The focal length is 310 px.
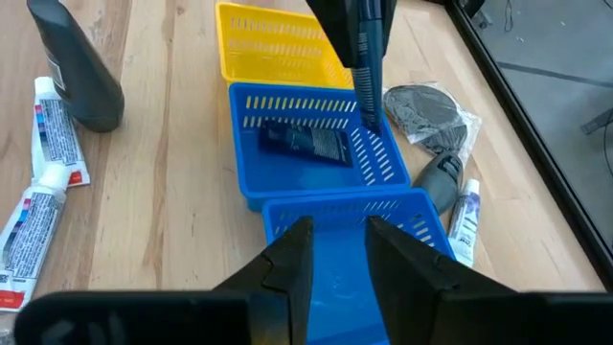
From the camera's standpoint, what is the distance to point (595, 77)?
9.093 feet

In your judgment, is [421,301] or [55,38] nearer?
[421,301]

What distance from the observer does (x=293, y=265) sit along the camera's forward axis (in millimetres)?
68

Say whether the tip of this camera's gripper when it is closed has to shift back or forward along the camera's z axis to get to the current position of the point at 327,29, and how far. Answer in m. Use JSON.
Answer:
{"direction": "forward", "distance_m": 0.117}

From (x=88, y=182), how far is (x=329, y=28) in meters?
0.223

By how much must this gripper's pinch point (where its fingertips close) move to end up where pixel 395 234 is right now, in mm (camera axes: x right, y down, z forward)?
(14, -2, -22)

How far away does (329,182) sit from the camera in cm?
31.9

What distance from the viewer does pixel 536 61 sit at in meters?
2.589

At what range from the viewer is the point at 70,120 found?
258mm

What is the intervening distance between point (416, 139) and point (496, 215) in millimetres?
133

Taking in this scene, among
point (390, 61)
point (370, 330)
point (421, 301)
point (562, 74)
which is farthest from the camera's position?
point (562, 74)

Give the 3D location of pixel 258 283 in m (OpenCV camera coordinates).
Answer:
(-0.010, 0.021, 0.061)

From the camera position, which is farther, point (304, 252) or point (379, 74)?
point (379, 74)

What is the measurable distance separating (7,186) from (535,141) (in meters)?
0.604

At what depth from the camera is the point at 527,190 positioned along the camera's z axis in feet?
1.364

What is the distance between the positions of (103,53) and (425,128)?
367mm

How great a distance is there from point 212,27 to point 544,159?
0.487 metres

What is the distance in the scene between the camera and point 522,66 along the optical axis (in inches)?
97.26

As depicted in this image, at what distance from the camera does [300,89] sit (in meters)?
0.292

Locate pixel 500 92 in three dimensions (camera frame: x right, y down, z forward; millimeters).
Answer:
(314, -135, 502)

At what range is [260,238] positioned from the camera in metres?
0.272

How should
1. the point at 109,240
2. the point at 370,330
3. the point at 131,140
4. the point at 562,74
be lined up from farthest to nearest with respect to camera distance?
1. the point at 562,74
2. the point at 131,140
3. the point at 370,330
4. the point at 109,240

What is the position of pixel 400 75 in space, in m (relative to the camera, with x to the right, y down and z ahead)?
(0.136, -0.147, 0.455)

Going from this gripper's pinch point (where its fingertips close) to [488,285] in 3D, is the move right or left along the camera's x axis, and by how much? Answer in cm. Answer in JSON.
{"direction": "right", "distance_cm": 2.4}

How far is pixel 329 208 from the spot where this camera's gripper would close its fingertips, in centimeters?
14.4

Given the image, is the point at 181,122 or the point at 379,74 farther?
the point at 181,122

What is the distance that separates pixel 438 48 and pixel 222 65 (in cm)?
40.2
